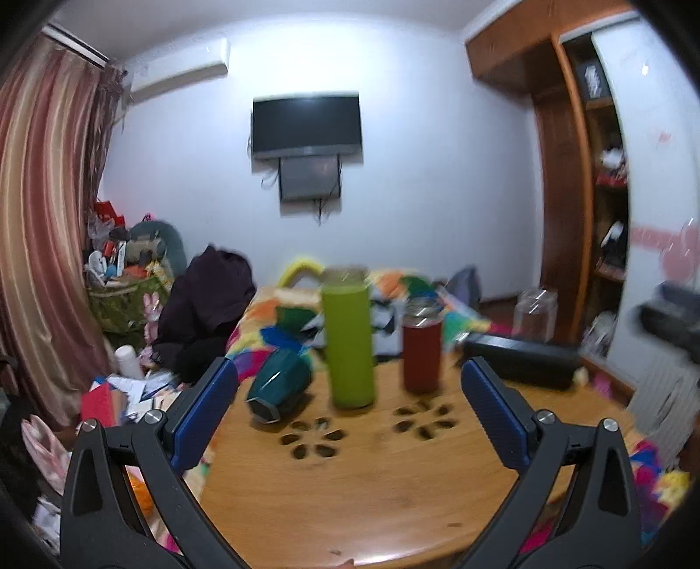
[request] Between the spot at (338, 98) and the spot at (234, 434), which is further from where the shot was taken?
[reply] The spot at (338, 98).
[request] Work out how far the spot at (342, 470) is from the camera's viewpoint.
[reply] Approximately 0.22 meters.
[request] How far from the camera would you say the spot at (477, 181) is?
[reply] Approximately 1.92 meters.
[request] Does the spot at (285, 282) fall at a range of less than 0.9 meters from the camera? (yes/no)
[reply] No.
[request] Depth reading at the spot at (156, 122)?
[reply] Approximately 1.37 meters.
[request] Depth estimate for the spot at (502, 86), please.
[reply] Approximately 1.65 meters.
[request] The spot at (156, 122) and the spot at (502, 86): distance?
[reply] Approximately 2.93 meters.
